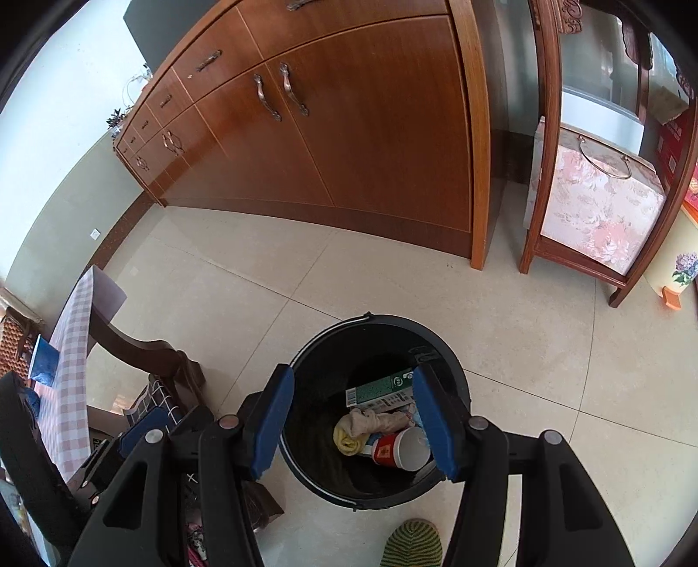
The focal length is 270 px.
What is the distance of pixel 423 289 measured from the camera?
0.630 meters

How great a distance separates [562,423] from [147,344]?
97.8 cm

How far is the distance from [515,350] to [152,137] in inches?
63.73

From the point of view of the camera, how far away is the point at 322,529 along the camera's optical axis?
399mm

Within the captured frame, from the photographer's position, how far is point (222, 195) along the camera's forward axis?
1.038 m

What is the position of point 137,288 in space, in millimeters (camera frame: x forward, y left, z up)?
(1183, 1240, 71)

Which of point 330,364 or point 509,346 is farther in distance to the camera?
point 509,346

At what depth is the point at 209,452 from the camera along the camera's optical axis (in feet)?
0.198

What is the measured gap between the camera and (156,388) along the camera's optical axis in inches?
21.84

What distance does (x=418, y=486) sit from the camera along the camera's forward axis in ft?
0.732

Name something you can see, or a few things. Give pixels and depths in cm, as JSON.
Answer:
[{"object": "bin", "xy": [379, 322], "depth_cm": 34.5}]

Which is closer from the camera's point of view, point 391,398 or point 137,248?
point 391,398

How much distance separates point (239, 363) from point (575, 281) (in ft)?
3.016

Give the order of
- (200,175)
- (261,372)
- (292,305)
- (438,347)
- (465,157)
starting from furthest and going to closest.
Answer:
1. (200,175)
2. (292,305)
3. (261,372)
4. (465,157)
5. (438,347)

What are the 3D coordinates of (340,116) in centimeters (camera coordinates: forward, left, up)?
(44.2, 2.2, 36.6)

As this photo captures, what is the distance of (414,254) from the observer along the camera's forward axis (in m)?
0.693

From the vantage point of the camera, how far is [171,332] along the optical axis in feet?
2.804

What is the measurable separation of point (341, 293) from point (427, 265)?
0.767ft
